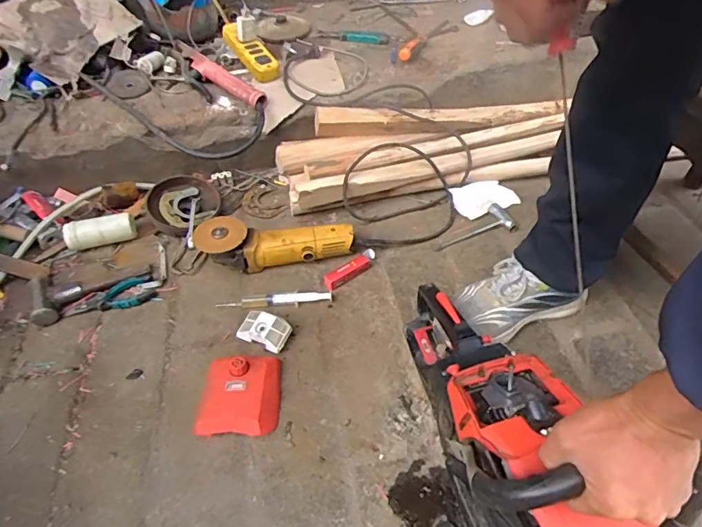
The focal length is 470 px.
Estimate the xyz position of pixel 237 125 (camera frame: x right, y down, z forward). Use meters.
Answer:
(-0.255, -0.309, 1.054)

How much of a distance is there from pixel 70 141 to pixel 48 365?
0.506m

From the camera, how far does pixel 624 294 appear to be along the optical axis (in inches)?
32.04

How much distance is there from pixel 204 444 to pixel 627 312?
0.705 m

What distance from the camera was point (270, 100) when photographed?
1.029 meters

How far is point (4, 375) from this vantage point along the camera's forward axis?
0.781 metres

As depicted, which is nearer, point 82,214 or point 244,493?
point 244,493

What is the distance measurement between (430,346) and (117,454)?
0.483m

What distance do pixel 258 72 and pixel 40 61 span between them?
49.3 centimetres

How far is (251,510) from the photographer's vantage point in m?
0.600

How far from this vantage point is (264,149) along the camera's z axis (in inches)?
44.23

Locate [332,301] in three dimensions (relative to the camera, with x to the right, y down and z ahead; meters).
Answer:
(-0.032, 0.068, 0.828)

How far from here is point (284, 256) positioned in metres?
0.876

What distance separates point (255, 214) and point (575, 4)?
2.558 feet

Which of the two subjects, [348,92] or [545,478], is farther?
[348,92]

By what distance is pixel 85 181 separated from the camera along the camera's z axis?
1.040 metres

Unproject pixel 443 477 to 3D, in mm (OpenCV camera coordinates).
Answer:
(122, 282, 619)

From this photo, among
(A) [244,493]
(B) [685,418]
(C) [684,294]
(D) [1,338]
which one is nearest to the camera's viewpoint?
(C) [684,294]

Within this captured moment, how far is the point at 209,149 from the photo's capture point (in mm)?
1023

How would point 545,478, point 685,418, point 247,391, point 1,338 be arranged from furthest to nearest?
point 1,338
point 247,391
point 545,478
point 685,418

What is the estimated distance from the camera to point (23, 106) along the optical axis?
1081 mm

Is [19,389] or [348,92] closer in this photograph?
[19,389]

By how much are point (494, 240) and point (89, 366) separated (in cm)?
75.8
